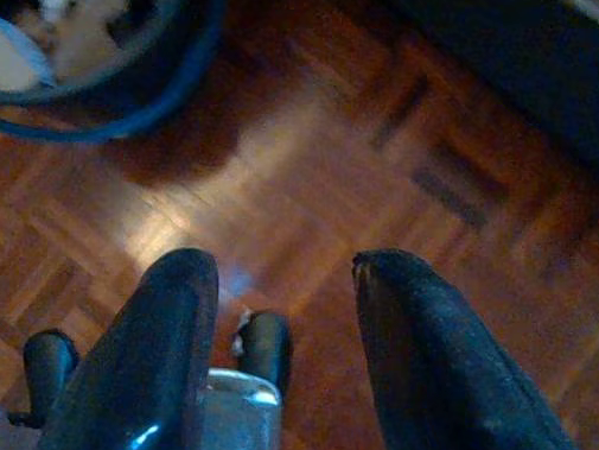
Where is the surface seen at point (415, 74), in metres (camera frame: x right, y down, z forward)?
(0.161, -0.208, 0.668)

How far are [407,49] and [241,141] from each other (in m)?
0.264

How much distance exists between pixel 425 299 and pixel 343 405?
2.050 feet

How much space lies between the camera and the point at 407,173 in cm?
66.5

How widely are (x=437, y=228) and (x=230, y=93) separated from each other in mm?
341

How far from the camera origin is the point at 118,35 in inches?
16.60

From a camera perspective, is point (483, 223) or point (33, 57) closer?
point (33, 57)

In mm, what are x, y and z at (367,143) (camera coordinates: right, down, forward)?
(93, -113, 663)

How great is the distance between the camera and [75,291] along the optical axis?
2.115ft

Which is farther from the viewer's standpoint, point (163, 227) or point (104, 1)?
point (163, 227)

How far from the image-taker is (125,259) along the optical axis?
0.647m

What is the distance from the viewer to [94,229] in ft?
2.124

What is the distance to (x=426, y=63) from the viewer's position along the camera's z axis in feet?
2.196

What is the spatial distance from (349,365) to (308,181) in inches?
10.18

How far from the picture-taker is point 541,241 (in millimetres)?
670

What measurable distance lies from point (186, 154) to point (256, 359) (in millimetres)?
291

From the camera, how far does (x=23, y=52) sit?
1.435 feet

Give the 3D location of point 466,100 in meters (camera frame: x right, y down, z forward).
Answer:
(0.231, -0.172, 0.671)

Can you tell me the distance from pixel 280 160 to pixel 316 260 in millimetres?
146

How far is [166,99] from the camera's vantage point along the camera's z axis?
1.631 ft
